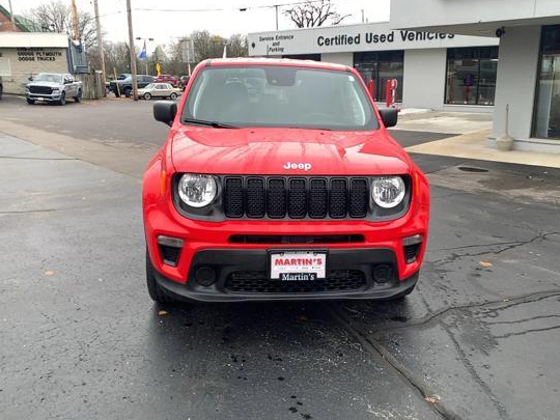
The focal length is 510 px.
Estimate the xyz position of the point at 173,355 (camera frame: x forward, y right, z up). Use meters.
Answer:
(3.37, -0.69, -0.95)

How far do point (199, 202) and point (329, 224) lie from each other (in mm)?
812

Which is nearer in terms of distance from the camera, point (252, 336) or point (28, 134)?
point (252, 336)

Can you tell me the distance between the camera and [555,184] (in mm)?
9224

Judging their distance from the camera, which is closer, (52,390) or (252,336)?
(52,390)

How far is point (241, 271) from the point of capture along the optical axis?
3.10 meters

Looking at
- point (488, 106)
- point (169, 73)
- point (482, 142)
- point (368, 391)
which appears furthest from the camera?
point (169, 73)

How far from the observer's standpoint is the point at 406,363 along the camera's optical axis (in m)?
3.28

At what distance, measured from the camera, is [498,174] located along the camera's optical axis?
10.1 m

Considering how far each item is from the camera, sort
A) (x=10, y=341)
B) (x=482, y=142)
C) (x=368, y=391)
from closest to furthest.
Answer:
(x=368, y=391), (x=10, y=341), (x=482, y=142)

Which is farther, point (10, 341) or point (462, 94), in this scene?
point (462, 94)

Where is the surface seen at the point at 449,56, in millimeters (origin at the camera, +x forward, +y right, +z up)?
(26207, 8734, 7908)

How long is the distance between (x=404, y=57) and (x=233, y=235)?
88.7 ft

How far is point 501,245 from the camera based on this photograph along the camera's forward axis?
18.8 ft

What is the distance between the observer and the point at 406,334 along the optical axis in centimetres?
365

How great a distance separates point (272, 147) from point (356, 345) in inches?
57.6

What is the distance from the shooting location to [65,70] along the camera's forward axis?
38440 mm

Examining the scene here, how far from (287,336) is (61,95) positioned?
30.9 m

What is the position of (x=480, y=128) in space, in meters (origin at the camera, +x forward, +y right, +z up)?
(18.78, 7.43, 3.03)

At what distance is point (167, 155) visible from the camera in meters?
3.50

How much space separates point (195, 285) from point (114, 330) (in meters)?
0.92

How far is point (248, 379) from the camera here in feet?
10.2

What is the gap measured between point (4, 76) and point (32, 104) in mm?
9825
